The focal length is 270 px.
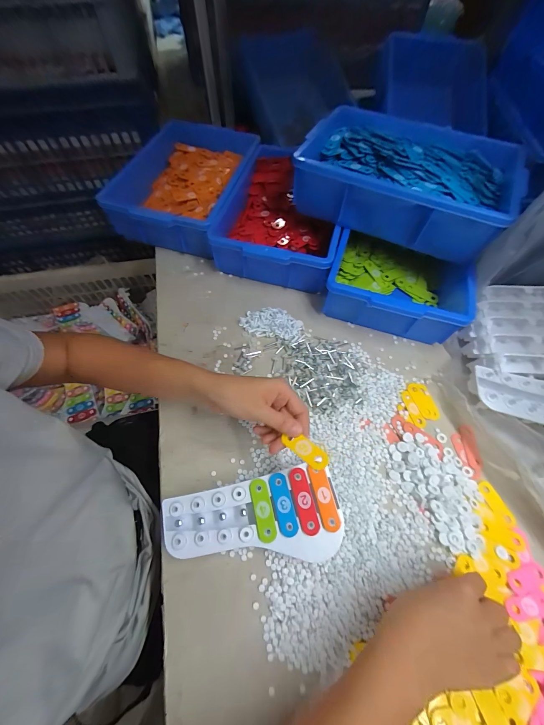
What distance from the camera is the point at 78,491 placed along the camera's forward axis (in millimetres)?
327

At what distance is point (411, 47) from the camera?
24.38 inches

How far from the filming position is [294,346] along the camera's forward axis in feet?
1.647

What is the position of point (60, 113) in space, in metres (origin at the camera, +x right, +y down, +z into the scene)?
(-0.567, -0.666, 0.712)

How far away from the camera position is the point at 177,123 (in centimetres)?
63.8

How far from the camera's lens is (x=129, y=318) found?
103.8 cm

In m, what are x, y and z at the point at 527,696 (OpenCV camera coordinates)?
(0.287, 0.375, 0.298)

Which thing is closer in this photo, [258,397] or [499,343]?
[258,397]

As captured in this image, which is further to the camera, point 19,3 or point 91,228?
point 91,228

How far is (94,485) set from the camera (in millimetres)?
362

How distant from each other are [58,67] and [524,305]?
1.120 m

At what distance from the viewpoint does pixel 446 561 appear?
1.181 ft

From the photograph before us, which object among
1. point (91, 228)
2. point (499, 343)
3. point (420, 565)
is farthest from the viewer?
point (91, 228)

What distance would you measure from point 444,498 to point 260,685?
318mm

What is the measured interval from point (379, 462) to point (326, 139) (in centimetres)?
60.4

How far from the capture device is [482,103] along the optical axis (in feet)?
2.261

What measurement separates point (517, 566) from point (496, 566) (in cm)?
3.1

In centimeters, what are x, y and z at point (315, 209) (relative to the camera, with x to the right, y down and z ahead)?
(8.4, -29.6, 51.3)

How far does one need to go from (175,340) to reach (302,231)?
37.1 centimetres

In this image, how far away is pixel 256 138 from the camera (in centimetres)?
65.9

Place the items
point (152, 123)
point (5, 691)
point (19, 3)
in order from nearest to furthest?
point (5, 691)
point (19, 3)
point (152, 123)

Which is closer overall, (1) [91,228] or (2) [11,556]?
(2) [11,556]

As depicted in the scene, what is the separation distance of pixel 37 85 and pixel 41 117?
79 millimetres
